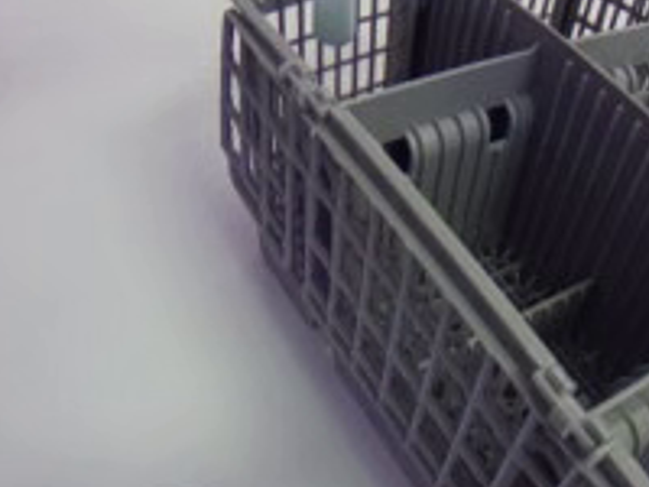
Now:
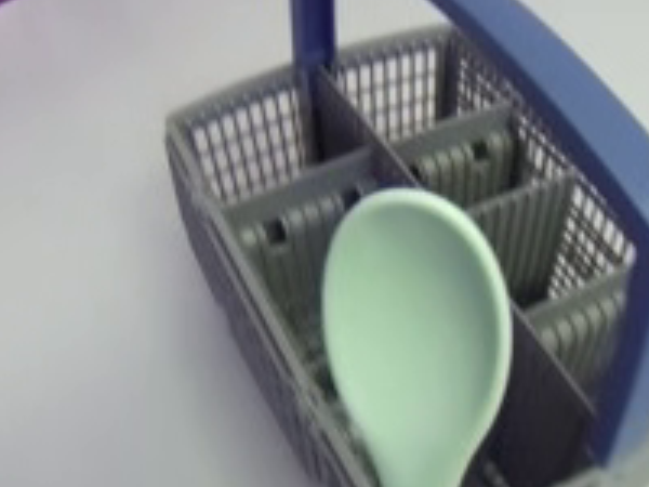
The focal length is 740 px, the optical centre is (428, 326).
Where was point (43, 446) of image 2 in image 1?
[17, 470]
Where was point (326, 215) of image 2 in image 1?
[468, 136]
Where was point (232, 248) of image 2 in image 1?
[364, 153]
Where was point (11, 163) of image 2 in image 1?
out of view
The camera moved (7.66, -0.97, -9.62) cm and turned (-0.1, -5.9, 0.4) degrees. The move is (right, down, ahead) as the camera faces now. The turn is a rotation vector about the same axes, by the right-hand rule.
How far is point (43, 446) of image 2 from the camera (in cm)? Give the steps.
In image 1: (17, 470)
Lens distortion: too large to triangulate
Depth by eye ≈ 33.8 cm
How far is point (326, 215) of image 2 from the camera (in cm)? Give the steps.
In image 1: (468, 136)
Lens distortion: small
With the camera's turn undone = (468, 136) rotated by (0.1, 5.9, -0.4) degrees = (544, 132)
Parallax in x = 544 - 326 = 218 px
Pixels from centre = 544 - 428 = 116 px
Depth = (focal length × move right - pixels from centre × move ahead) / parallax = (740 × 7.66 - 116 × (-9.62)) / 218 = (5668.4 - (-1115.92)) / 218 = 6784.32 / 218 = 31.1 cm
